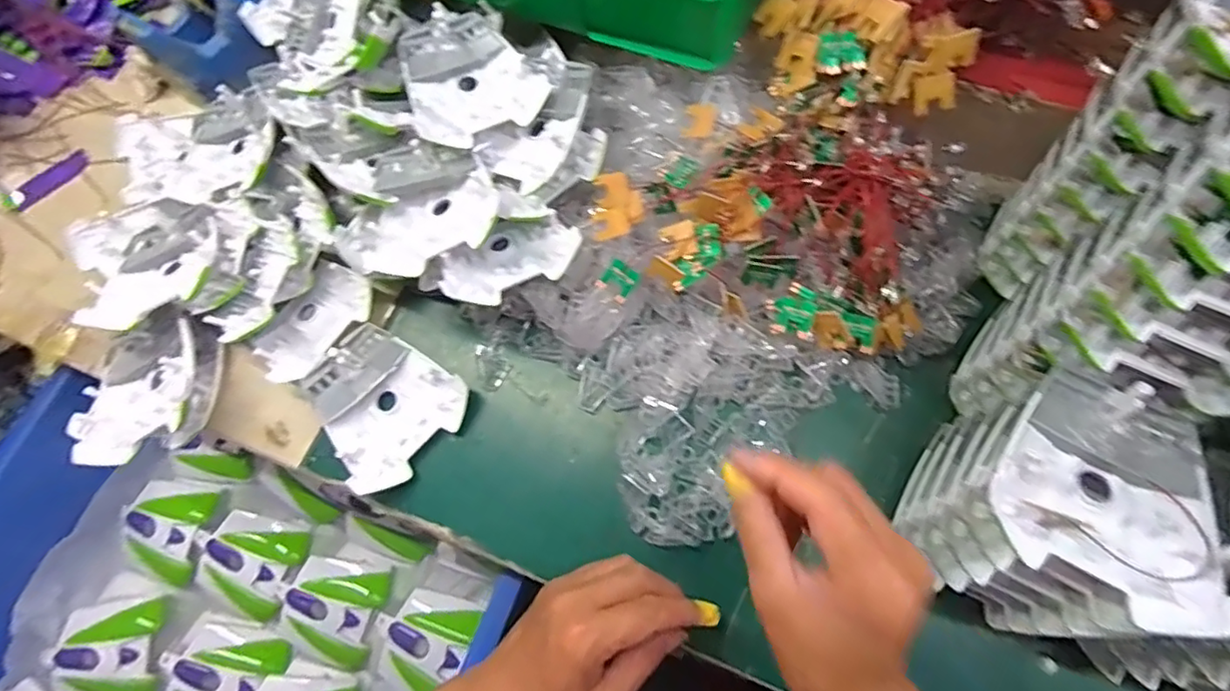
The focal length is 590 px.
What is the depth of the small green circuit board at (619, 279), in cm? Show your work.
Edge pixels: (606, 266), (634, 290)
True size ≈ 2.8 cm
Size in the image = √((634 - 606)² + (290 - 266)²) = 37 px
Depth = focal length × true size / size in the image = 590 × 2.8 / 37 = 44.6 cm
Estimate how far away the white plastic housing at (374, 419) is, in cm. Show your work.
Edge pixels: (459, 377), (348, 488)
True size ≈ 12.0 cm
Size in the image = √((459 - 348)² + (488 - 377)²) = 157 px
Depth = focal length × true size / size in the image = 590 × 12.0 / 157 = 45.1 cm
